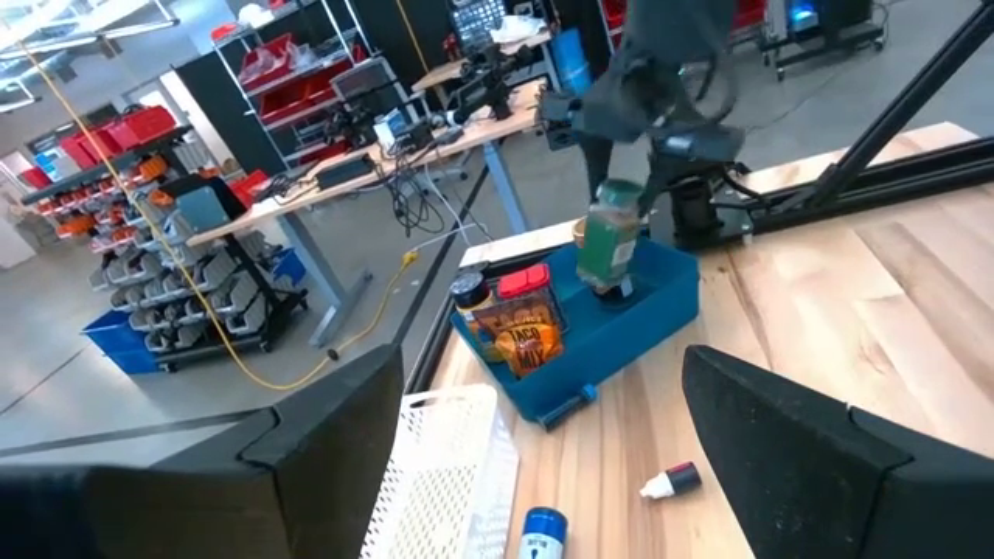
Horizontally, the tray seen at (x=645, y=333) is offset from the gripper to the right.
In this image, the depth of the tray seen at (x=645, y=333) is roughly 534mm.
